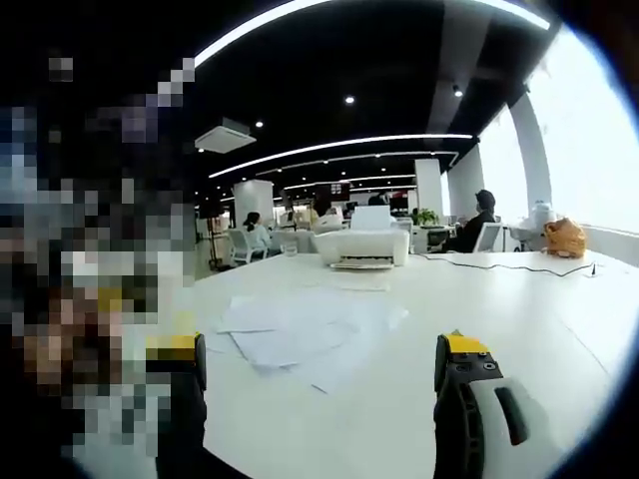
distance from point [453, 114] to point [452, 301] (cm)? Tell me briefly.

Close to 401 cm.

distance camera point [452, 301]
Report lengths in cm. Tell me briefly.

The camera is 44 cm from point [452, 301].

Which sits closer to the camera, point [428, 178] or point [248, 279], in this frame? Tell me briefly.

Point [248, 279] is closest.

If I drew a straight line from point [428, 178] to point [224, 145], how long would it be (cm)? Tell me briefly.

Somewhere around 506 cm.

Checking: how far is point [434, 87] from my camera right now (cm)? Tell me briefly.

Roughly 212 cm from the viewpoint.

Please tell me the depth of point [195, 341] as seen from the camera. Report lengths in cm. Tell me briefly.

Estimated at 8 cm.

